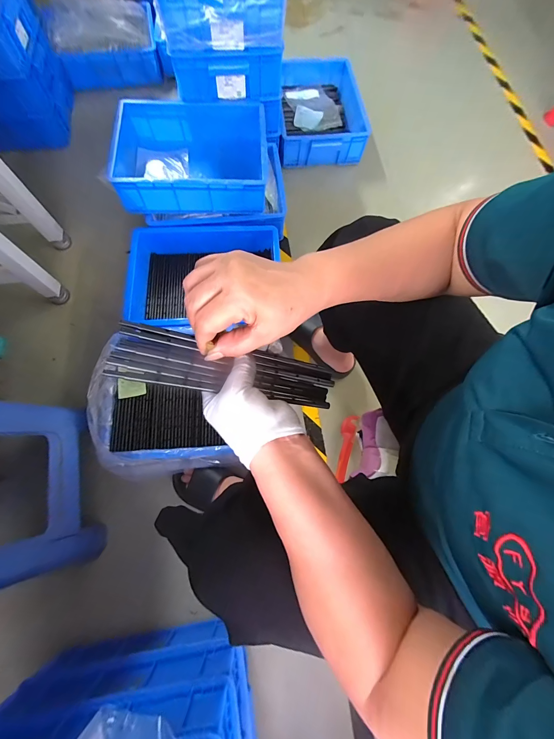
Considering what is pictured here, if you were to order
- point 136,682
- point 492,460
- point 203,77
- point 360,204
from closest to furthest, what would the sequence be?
point 492,460, point 136,682, point 203,77, point 360,204

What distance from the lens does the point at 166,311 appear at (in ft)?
2.81

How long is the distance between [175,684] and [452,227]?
2.419 feet

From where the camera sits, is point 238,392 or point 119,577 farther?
point 119,577

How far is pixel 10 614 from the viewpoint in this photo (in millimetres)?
662

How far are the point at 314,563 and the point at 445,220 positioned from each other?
348mm

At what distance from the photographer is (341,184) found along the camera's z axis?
1.09 m

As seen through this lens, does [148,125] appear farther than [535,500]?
Yes

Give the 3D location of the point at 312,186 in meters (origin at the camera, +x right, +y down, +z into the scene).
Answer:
(0.133, -0.684, 1.089)

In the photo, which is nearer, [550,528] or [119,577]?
[550,528]

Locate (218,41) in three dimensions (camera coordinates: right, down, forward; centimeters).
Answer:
(-15.1, -84.6, 74.9)

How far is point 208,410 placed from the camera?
0.916 feet

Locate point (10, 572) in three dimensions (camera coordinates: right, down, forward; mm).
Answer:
(-419, 319, 456)

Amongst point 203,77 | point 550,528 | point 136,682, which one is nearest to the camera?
point 550,528

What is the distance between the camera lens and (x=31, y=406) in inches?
22.89

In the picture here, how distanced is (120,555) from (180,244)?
2.751 ft

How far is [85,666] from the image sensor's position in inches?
20.75

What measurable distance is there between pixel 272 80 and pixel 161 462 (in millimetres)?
1101

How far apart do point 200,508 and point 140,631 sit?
0.887ft

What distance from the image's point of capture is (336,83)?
1.16 metres

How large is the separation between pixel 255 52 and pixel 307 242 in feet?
1.80

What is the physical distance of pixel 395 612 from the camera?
0.756 feet

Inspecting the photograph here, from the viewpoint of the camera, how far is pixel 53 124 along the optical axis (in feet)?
3.34
